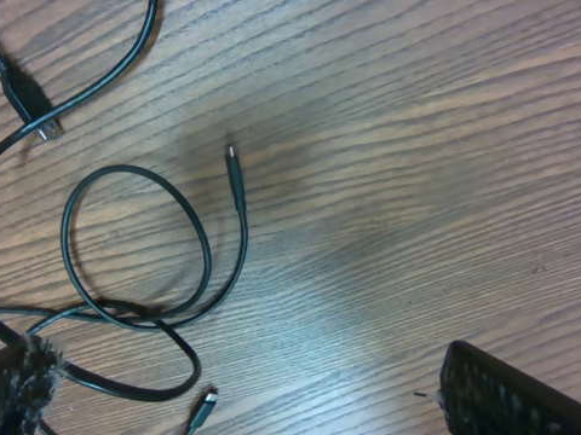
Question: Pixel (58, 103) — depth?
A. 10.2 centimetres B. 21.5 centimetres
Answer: B.

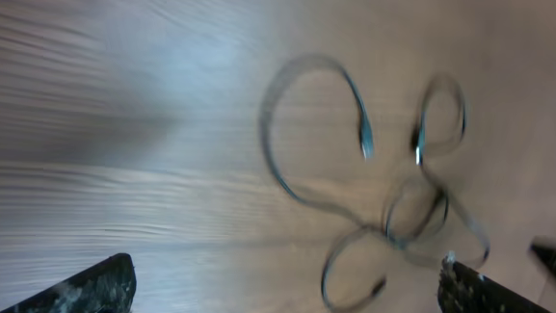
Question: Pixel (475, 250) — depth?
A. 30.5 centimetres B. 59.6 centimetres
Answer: B.

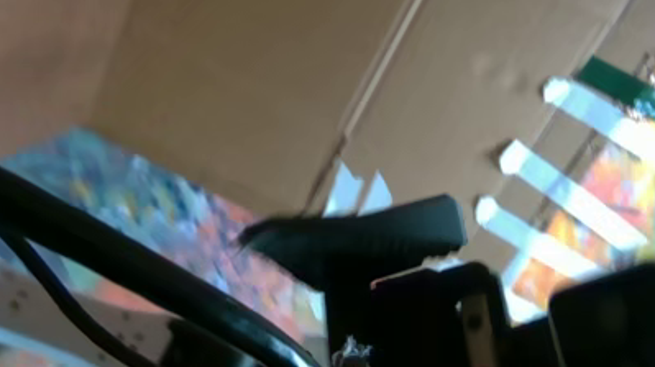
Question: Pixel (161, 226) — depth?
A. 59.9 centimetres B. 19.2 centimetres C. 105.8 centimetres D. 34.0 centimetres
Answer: C.

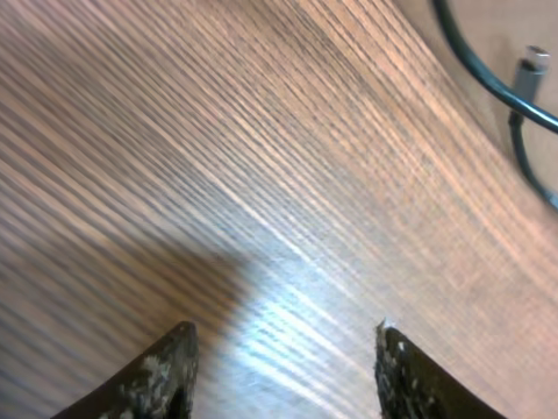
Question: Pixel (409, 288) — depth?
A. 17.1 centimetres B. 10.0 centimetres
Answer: A.

